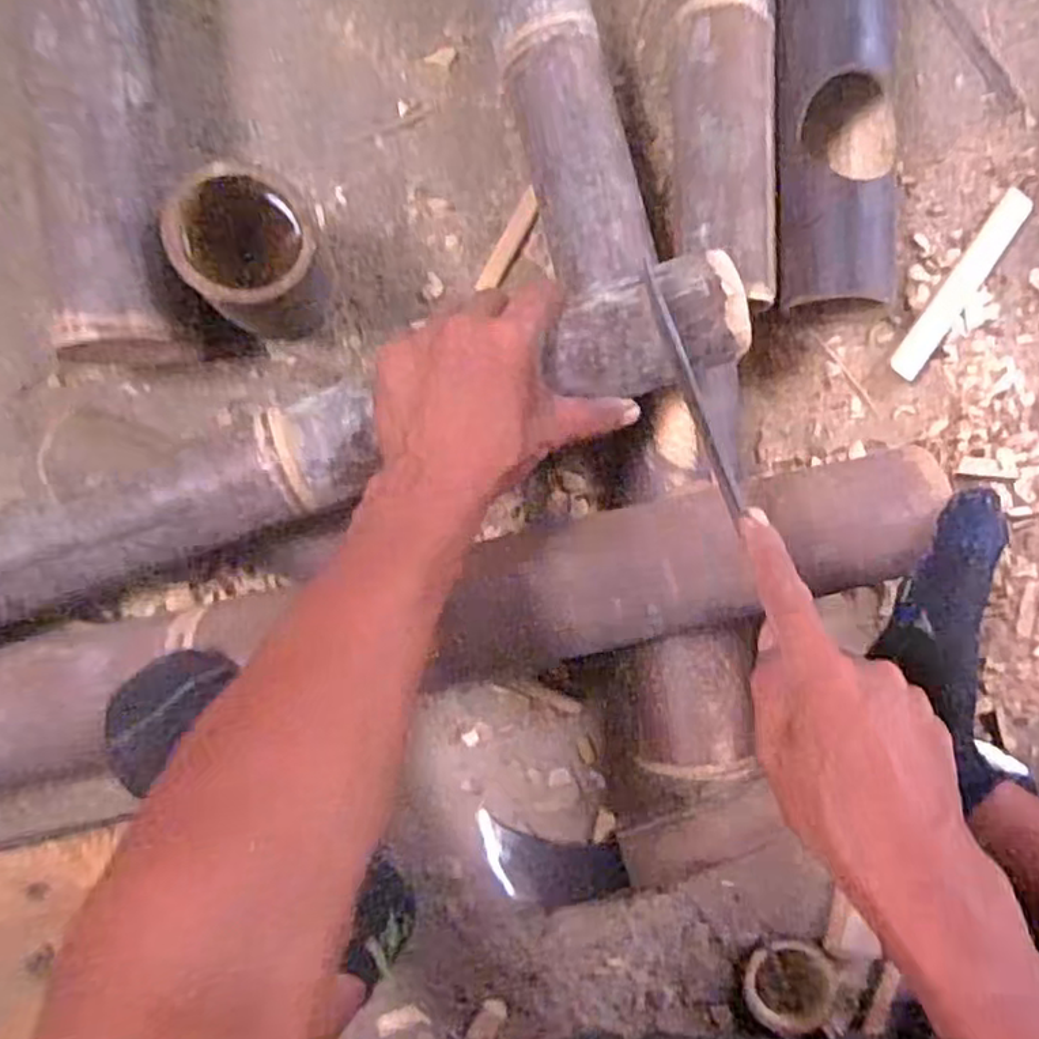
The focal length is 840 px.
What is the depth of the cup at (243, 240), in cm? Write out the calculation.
Edge pixels: (251, 168), (252, 336)
True span ≈ 10.0 cm
Span in pixels = √((252 − 251)² + (336 − 168)²) = 168 px
Distance from the camera = focal length × true span ÷ span in pixels = 840 × 10.0 ÷ 168 = 50.0 cm
